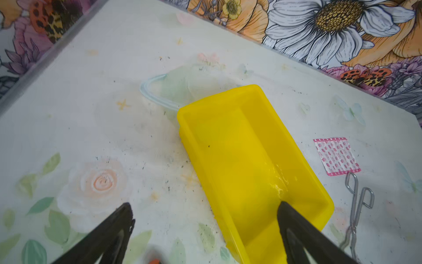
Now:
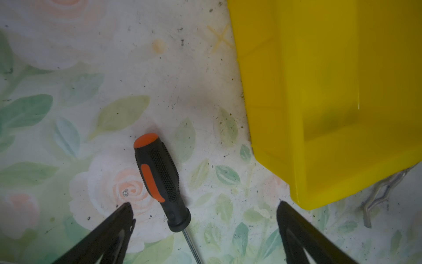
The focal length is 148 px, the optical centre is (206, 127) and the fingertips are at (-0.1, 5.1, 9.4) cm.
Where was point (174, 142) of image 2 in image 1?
[171, 259]
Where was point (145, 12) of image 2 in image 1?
[147, 179]
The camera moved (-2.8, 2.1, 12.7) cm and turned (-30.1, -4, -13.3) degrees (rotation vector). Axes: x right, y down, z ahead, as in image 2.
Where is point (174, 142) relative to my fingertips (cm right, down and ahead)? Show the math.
Match in image 1: (171, 259)
Lens distortion: small
Without the rotation = (171, 259) rotated by (30.1, 4, 13.3) degrees = (174, 150)
Shift in y = 150 - 142 = 8 px, too small to triangulate
Depth by eye ≈ 16.1 cm
Right of the camera = (x - centre x) × depth / focal length = (174 - 206) × 16.1 / 148 = -3.5 cm
Down from the camera = (y - centre y) × depth / focal length = (142 - 127) × 16.1 / 148 = 1.6 cm
Offset = (right, down, depth) - fingertips = (-3.5, 1.6, 16.1) - (-0.1, 5.1, 9.4) = (-3.4, -3.5, 6.7) cm
Would closing now pinch that exact spot? no
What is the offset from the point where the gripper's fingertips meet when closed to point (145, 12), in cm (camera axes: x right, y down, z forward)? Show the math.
Match in image 1: (147, 179)
Lens distortion: small, but non-square pixels can throw off triangulation
Depth by eye ≈ 13.9 cm
Right of the camera ≈ -5.8 cm
Down from the camera ≈ -10.1 cm
Offset = (right, down, depth) - fingertips = (-5.8, -10.1, 13.9) - (-0.1, 5.1, 9.4) = (-5.7, -15.2, 4.5) cm
Would closing now pinch that exact spot? no
